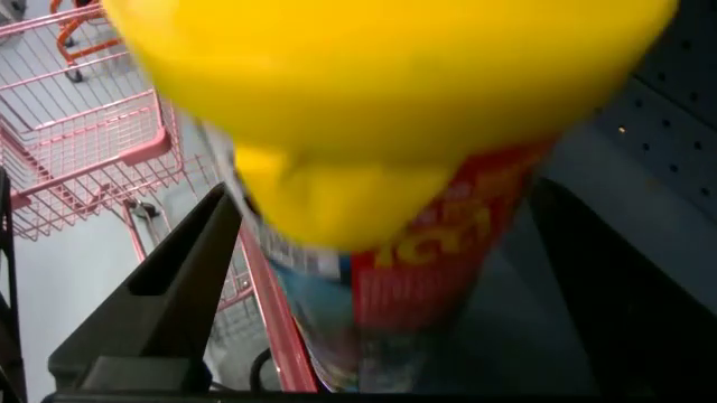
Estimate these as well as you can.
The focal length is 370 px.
Operator: What depth would a depth sensor at the camera report for point (x=664, y=104)? Answer in cm. Digits only.
Robot: 28.1
Operator: what is distance of point (x=124, y=243) to the camera
Answer in cm. Digits only.
Robot: 136.4
Operator: Does point (x=18, y=147) or point (x=99, y=84) sit farther from the camera?
Robot: point (x=99, y=84)
Operator: From the camera, how far is point (x=683, y=124)? Answer in cm. Digits only.
Robot: 27.4
